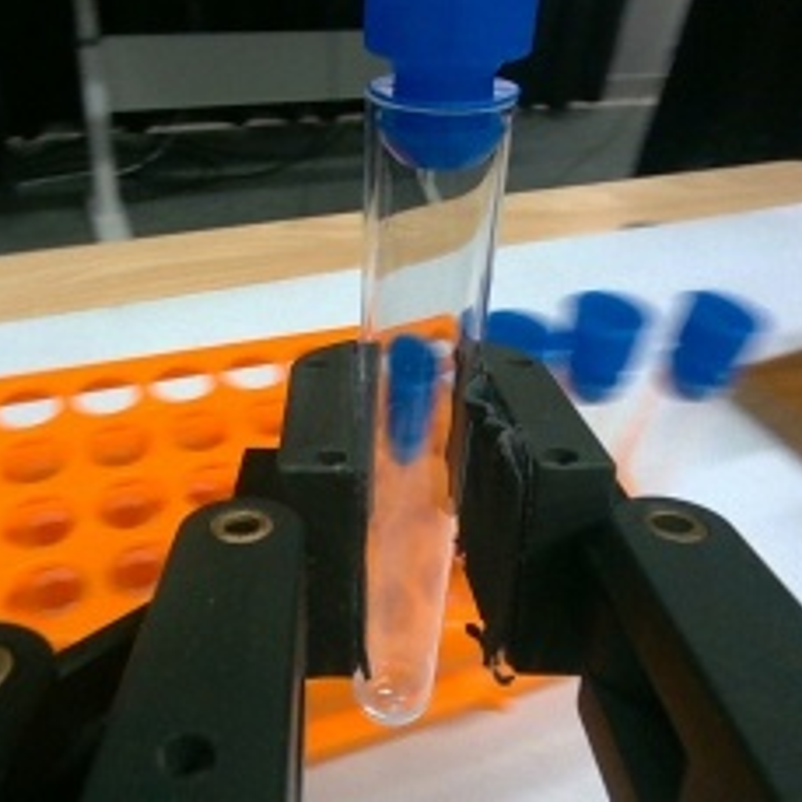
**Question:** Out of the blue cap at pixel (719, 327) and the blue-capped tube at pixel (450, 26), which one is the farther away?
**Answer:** blue cap

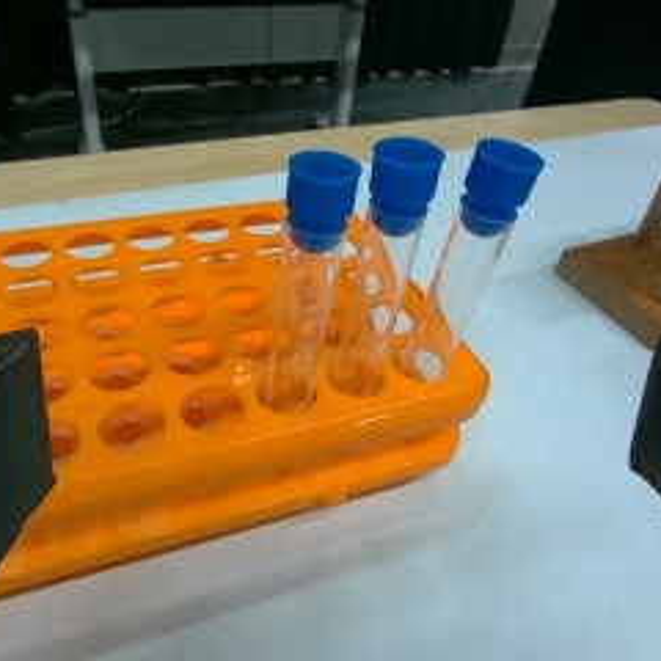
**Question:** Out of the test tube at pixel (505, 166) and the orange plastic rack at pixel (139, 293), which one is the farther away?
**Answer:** orange plastic rack

